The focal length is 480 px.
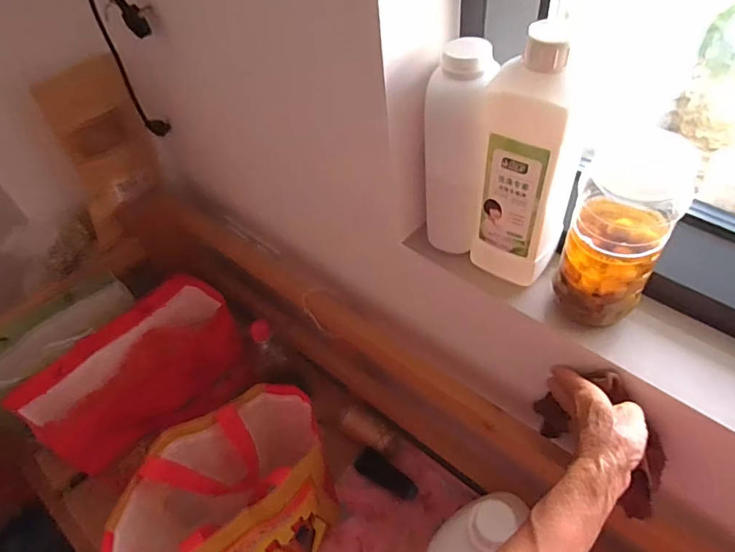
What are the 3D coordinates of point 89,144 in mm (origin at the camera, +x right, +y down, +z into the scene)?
(-427, -200, 782)

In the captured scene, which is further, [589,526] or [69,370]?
[69,370]

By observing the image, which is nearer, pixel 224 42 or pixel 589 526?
pixel 589 526

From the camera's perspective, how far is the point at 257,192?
2.827 feet

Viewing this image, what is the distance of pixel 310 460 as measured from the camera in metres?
0.580

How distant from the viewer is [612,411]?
14.80 inches

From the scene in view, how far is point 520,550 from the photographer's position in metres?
0.323

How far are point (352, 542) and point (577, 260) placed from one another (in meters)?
0.591

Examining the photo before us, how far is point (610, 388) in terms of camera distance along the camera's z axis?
41.2cm

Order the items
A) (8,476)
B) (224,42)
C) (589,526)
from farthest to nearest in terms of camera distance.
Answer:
1. (8,476)
2. (224,42)
3. (589,526)

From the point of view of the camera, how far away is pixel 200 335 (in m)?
0.759

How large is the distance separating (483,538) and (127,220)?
31.05 inches

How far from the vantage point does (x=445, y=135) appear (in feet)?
1.509

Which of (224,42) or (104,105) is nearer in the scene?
(224,42)

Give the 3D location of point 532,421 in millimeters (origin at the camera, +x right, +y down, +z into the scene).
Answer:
(203, 177, 560)

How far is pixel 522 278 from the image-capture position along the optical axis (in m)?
0.490

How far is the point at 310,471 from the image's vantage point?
0.580 metres

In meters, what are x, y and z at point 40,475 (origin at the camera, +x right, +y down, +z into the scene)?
(-0.592, 0.365, 0.876)

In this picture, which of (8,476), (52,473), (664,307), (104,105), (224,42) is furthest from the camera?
(8,476)

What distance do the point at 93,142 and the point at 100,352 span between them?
32.7 centimetres

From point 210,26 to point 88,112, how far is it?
23.9 centimetres

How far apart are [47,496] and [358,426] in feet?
1.934

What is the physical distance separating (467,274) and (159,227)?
2.203 feet
